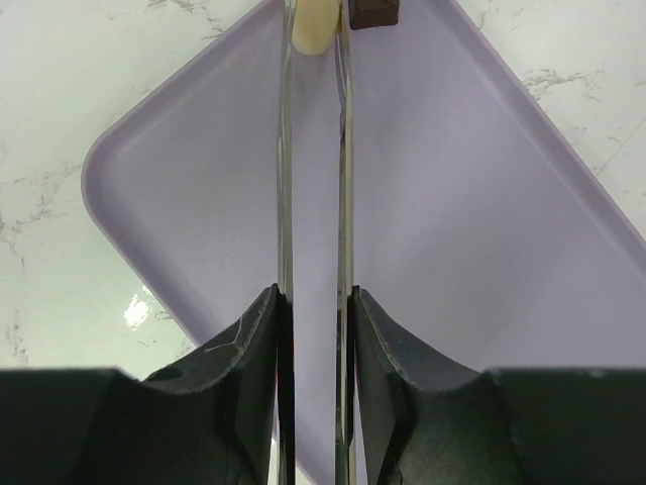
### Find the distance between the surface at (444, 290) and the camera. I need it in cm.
21.9 centimeters or so.

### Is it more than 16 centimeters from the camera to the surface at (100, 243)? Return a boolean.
True

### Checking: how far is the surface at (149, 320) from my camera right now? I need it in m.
Around 0.223 meters.

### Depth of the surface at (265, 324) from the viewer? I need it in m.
Roughly 0.108 meters.

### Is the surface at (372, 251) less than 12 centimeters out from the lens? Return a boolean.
False

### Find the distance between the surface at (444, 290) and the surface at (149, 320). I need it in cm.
Just about 16.7 centimeters.

